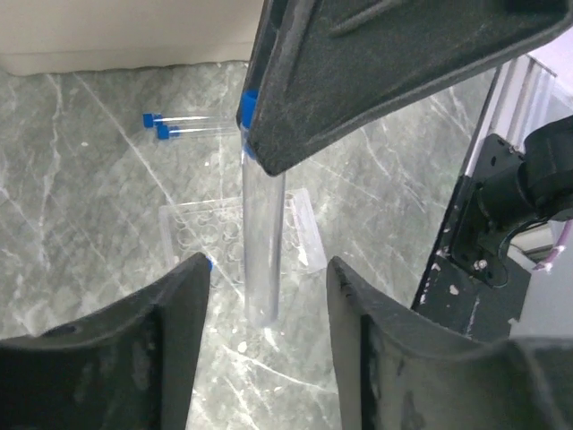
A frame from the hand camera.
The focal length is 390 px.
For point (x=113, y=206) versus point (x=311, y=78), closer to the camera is point (x=311, y=78).
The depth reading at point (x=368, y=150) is 44.1 cm.
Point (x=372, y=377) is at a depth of 7.2 cm.
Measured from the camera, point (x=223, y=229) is 35.8 cm away.
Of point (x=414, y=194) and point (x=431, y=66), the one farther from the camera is point (x=414, y=194).
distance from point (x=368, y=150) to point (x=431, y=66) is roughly 35.4 cm
